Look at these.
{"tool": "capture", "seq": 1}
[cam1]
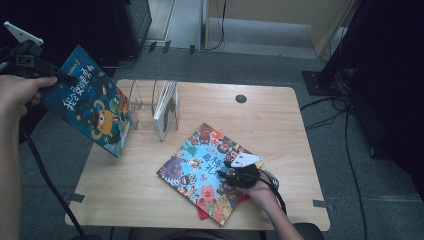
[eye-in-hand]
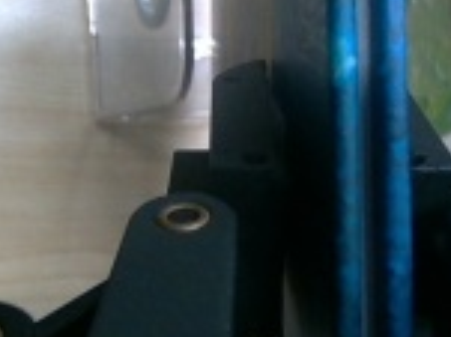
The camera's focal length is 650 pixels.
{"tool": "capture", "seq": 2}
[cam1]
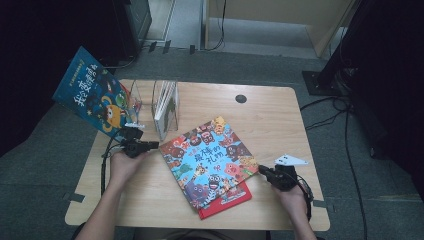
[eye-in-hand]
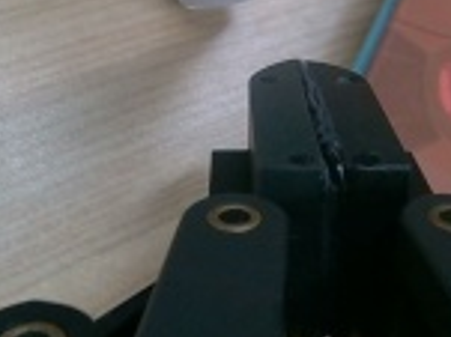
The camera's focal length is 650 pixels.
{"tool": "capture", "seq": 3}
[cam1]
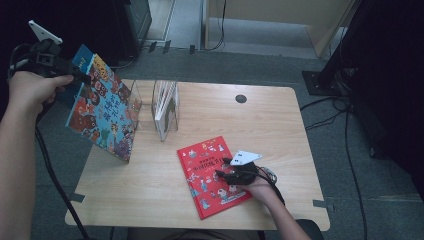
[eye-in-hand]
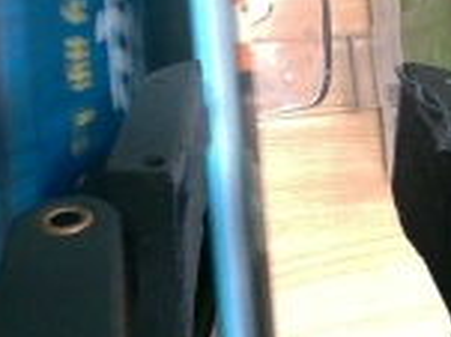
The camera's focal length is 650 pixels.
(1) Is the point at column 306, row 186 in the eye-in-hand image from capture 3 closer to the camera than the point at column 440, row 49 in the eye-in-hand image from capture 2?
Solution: No.
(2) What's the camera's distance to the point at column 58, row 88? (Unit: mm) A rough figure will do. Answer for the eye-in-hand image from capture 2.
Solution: 115
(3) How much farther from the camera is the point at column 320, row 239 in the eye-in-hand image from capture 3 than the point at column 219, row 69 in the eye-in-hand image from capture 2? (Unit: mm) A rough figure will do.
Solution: 264
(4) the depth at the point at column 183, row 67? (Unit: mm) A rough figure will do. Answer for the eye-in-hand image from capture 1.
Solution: 230
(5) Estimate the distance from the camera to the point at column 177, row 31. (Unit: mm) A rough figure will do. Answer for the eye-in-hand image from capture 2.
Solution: 126
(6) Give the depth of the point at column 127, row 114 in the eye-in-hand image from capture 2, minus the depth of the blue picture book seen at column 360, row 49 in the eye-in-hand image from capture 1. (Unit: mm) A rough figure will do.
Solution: 49
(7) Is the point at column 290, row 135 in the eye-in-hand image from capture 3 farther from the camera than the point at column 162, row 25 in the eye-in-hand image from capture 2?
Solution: Yes.
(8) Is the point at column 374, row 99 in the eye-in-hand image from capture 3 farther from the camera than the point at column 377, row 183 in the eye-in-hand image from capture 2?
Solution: Yes.
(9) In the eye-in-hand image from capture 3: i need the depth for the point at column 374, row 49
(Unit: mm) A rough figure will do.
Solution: 389
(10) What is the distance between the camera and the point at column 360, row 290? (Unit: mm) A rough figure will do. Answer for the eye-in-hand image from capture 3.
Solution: 401
